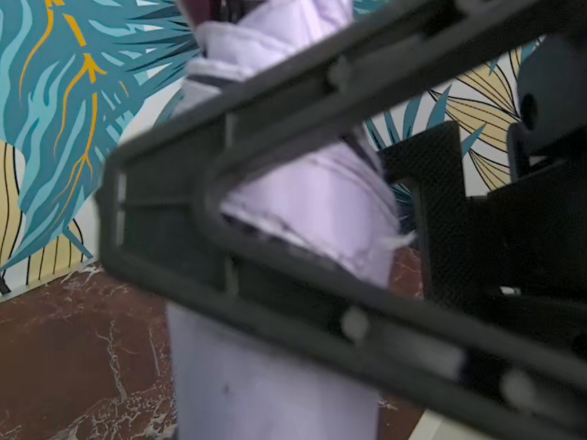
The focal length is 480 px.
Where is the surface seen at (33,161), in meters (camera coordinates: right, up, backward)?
(-0.313, 0.066, -0.556)

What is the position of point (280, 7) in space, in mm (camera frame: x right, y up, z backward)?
(-2, 30, -69)

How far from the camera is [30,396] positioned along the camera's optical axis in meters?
0.472

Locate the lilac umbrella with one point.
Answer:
(273, 401)

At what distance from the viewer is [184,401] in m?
0.067

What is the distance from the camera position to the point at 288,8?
6.9 cm

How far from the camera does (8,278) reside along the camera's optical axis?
1.948 feet

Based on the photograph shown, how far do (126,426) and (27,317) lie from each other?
186 mm

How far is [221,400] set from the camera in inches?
2.47

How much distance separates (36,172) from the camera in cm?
56.5

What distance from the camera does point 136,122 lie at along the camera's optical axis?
2.118 feet

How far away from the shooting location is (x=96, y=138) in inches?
23.91
